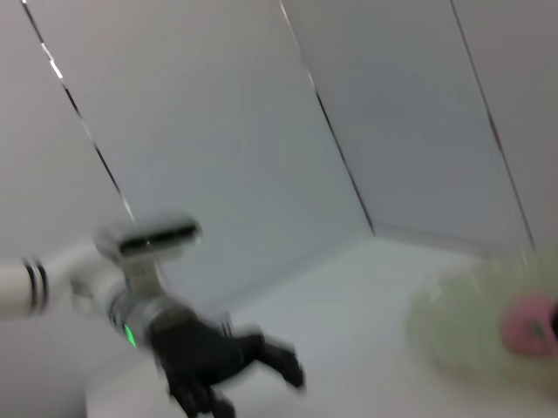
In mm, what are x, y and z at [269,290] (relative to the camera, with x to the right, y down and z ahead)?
(-28, 152, 1002)

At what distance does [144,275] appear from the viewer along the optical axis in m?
0.55

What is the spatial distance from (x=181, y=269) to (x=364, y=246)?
365 millimetres

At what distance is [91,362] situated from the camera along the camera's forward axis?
0.90 metres

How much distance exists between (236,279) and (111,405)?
294 millimetres

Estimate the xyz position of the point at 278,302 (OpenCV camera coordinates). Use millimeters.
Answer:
(-11, 170, 968)

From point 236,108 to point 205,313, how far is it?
1.234 ft

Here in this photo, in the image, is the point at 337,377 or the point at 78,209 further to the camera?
the point at 78,209

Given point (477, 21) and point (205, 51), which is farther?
point (205, 51)

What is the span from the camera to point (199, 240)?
0.95m

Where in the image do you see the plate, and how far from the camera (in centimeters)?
(471, 322), 60.0 centimeters

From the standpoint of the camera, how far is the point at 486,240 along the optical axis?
75.9cm

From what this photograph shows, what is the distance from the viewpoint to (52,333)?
34.24 inches

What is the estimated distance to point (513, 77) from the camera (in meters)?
0.59

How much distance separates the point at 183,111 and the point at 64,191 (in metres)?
0.24

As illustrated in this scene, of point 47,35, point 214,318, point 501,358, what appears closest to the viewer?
point 501,358

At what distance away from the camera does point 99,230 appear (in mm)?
884

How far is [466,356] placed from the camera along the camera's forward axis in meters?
0.55
